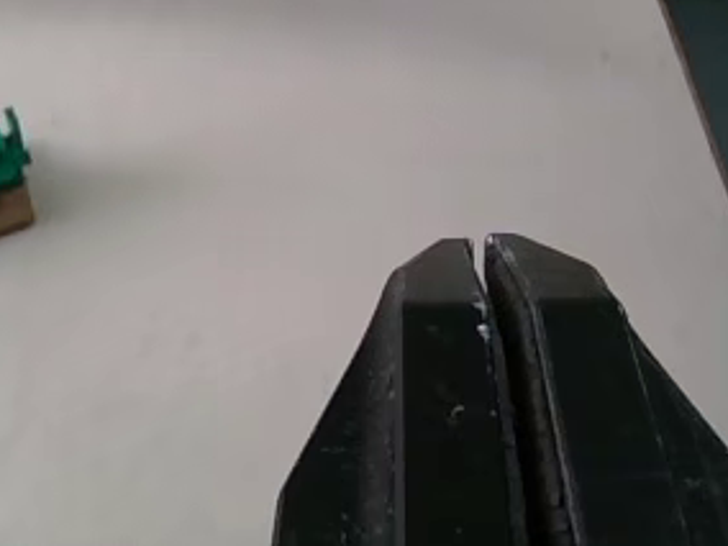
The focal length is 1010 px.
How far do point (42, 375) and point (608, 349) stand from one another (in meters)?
0.15

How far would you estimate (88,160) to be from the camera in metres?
0.23

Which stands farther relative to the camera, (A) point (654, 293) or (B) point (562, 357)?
(A) point (654, 293)

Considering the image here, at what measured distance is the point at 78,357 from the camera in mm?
205

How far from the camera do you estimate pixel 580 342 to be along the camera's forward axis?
0.242ft

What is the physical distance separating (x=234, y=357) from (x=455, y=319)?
138 millimetres

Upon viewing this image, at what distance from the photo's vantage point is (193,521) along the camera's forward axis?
19.0 cm

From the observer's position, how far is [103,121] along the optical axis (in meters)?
0.24

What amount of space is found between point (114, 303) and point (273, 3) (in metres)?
0.10

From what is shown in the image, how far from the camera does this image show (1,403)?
19.8cm

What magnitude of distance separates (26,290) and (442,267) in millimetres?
150

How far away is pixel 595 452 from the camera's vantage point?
6.6cm

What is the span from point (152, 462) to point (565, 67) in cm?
15.2

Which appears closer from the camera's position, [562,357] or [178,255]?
[562,357]

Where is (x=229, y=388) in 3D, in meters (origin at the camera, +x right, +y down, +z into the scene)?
(-0.027, 0.023, 0.205)

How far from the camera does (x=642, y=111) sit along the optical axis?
0.868 ft

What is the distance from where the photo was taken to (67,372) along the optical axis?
204mm

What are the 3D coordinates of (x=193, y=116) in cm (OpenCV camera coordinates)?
(-4.1, -3.8, 24.4)

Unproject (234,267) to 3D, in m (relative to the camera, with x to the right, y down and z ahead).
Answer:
(-0.028, -0.001, 0.221)
